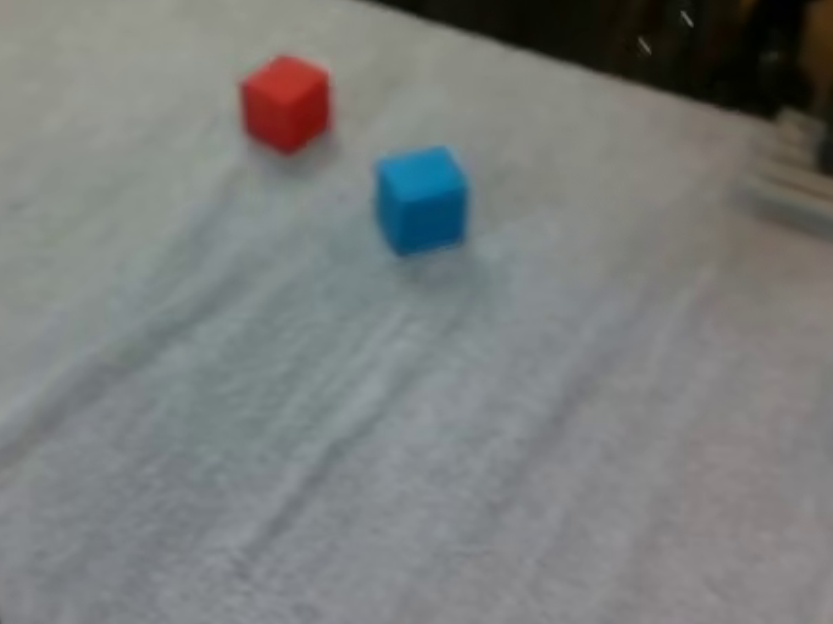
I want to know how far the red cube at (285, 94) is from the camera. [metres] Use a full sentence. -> The distance between the lens and the red cube at (285, 94) is 0.630 metres.
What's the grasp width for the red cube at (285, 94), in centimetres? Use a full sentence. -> To grasp the red cube at (285, 94), the gripper must open about 5.0 centimetres.
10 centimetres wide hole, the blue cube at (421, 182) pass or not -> Yes.
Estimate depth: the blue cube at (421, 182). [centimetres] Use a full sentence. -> The blue cube at (421, 182) appears at a camera distance of 57.4 centimetres.
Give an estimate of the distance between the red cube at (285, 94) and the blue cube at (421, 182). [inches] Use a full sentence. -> The actual distance between the red cube at (285, 94) and the blue cube at (421, 182) is close to 4.3 inches.
